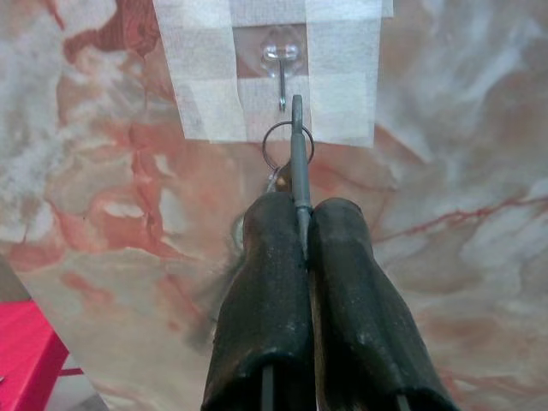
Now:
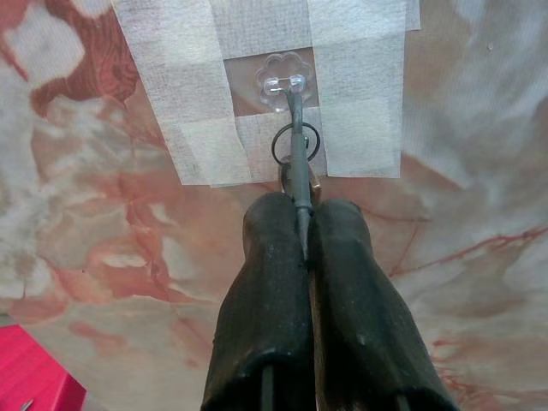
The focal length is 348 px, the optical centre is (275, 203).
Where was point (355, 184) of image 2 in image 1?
[335, 150]
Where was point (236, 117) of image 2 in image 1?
[238, 79]
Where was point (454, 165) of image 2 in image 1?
[419, 140]
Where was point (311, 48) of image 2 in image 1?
[304, 24]
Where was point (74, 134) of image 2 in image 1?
[97, 82]
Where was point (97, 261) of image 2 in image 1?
[98, 209]
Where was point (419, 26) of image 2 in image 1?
[393, 15]
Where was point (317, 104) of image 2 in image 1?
[306, 74]
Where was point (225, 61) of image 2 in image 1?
[234, 28]
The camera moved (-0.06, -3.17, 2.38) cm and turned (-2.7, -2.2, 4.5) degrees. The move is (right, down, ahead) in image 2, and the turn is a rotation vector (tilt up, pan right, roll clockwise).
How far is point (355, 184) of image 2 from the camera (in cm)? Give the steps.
In image 1: (335, 150)
Lens distortion: small
With the camera's turn undone = (335, 150) rotated by (2.7, 2.2, -4.5) degrees = (344, 127)
Parallax in y = 127 − 184 = -57 px
Pixels from centre = 127 − 203 = -76 px
Depth = (focal length × move down − pixels from centre × move ahead) / parallax = (348 × (-3.17) − (-76) × 2.38) / (-57) = (-1103.16 − (-180.88)) / (-57) = -922.28 / (-57) = 16.2 cm
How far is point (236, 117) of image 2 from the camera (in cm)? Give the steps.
In image 1: (238, 79)
Lens distortion: small
With the camera's turn undone = (238, 79) rotated by (2.7, 2.2, -4.5) degrees = (241, 64)
Parallax in y = 64 − 117 = -53 px
Pixels from centre = 64 − 203 = -139 px
Depth = (focal length × move down − pixels from centre × move ahead) / parallax = (348 × (-3.17) − (-139) × 2.38) / (-53) = (-1103.16 − (-330.82)) / (-53) = -772.34 / (-53) = 14.6 cm
